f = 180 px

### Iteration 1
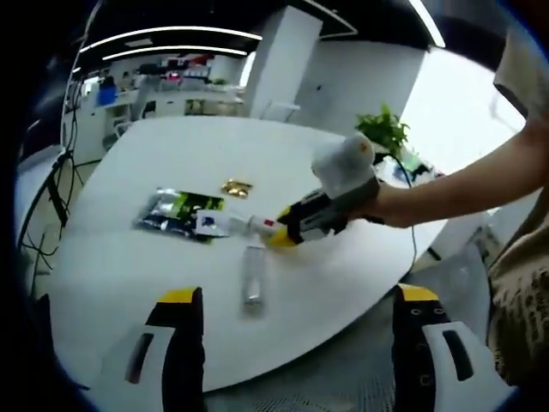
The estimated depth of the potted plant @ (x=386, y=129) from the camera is 89.8 cm.
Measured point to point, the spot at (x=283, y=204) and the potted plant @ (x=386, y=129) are 90.0 cm apart.
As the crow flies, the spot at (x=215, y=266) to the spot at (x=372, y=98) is 294.0 cm.

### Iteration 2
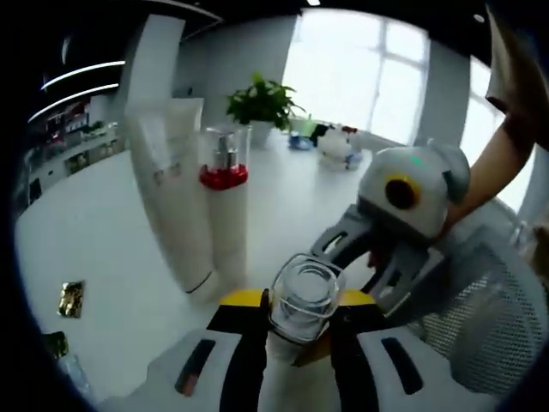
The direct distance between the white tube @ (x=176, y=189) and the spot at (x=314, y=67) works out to 241.4 cm.

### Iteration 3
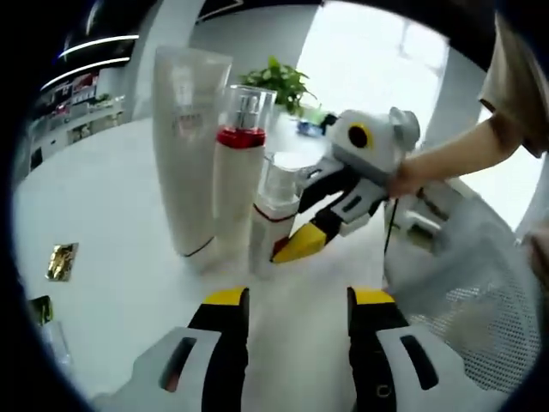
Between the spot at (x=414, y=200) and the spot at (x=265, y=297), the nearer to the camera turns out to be the spot at (x=265, y=297).
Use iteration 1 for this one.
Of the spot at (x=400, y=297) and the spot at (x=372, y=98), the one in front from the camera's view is the spot at (x=400, y=297).
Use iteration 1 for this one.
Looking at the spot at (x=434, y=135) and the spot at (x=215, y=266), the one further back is the spot at (x=434, y=135).
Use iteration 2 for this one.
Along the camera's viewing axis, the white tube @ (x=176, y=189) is 10.0 cm out.
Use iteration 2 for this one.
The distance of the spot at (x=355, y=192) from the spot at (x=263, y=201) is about 28.5 cm.
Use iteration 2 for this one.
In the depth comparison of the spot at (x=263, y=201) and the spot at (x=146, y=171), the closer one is the spot at (x=146, y=171).
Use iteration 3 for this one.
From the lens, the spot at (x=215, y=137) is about 11.5 cm away.
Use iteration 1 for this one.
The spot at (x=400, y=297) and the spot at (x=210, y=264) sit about 23.4 cm from each other.
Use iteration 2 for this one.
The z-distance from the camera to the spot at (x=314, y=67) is 171.3 cm.
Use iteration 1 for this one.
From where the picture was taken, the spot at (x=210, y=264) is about 23.3 cm away.
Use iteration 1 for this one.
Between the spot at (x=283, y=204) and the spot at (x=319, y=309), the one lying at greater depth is the spot at (x=283, y=204).
